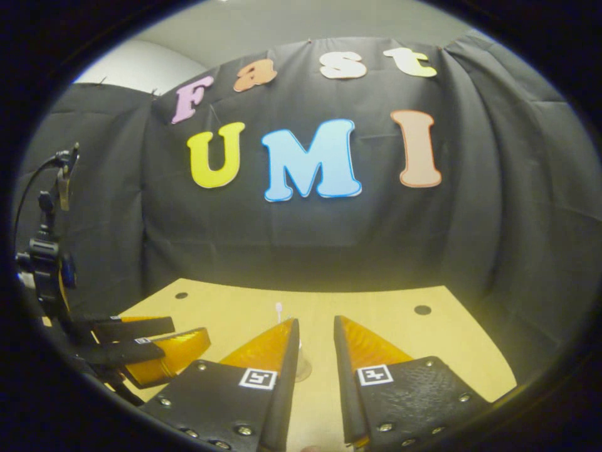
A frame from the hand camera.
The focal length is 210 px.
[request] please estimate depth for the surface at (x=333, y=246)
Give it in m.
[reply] ~0.687 m
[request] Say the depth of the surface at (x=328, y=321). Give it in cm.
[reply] ~48.5 cm
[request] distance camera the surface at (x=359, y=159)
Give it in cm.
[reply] ~61.8 cm
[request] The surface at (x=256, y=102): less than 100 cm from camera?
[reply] yep
